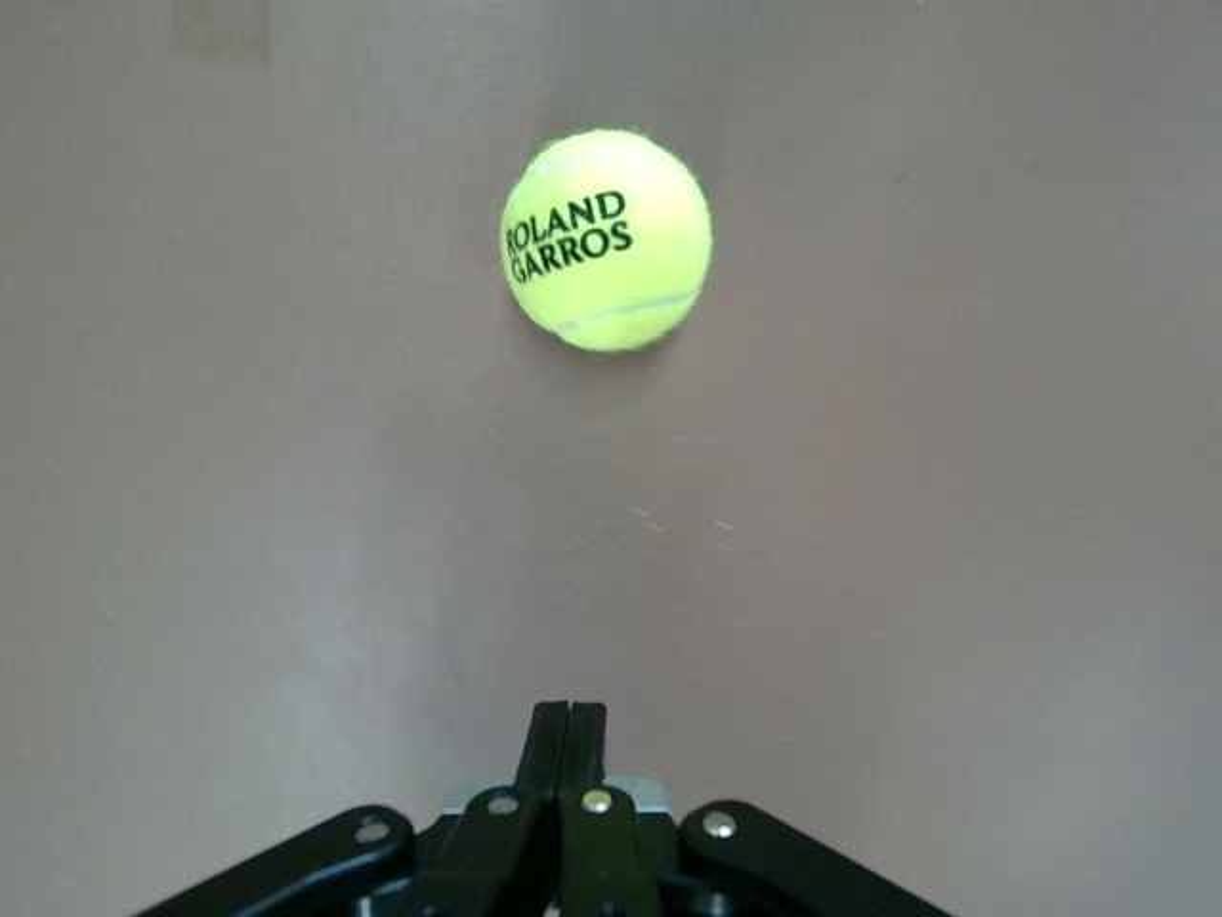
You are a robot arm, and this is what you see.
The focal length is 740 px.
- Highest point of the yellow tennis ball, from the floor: 2.5 inches.
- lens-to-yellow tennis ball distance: 8.3 inches.
